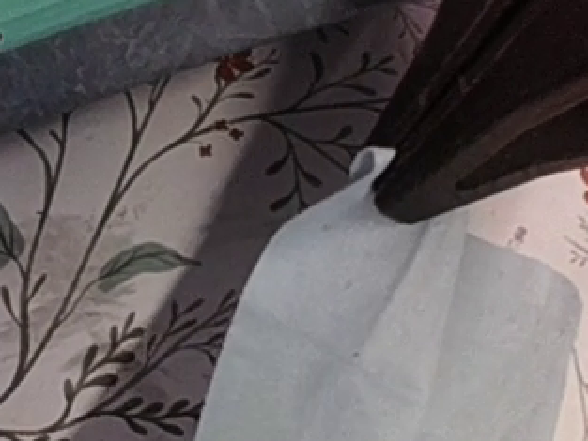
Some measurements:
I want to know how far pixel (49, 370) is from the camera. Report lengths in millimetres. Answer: 149 mm.
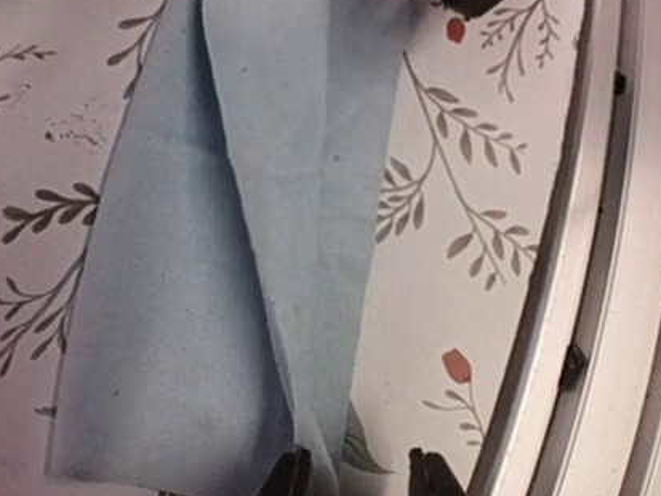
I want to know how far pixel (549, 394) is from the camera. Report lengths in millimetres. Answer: 122 mm.
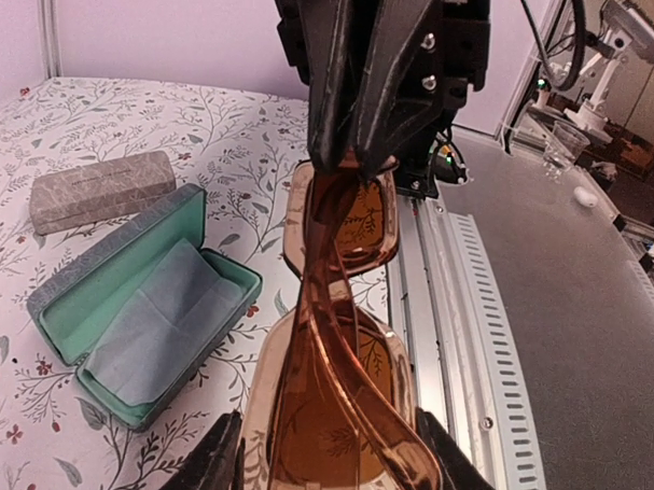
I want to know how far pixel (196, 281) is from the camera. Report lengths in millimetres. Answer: 289 mm.
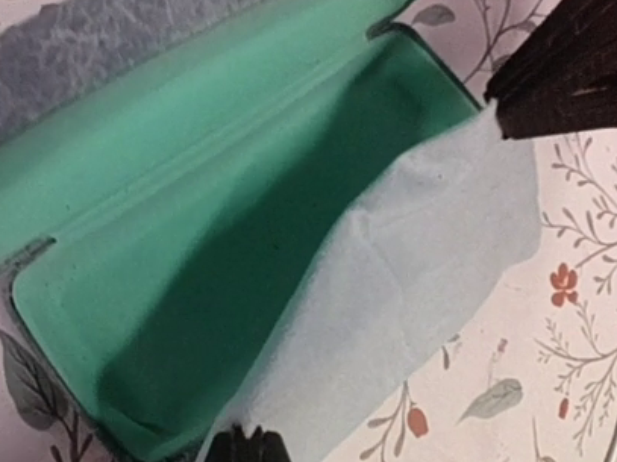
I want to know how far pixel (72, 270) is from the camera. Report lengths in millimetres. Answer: 131 mm.
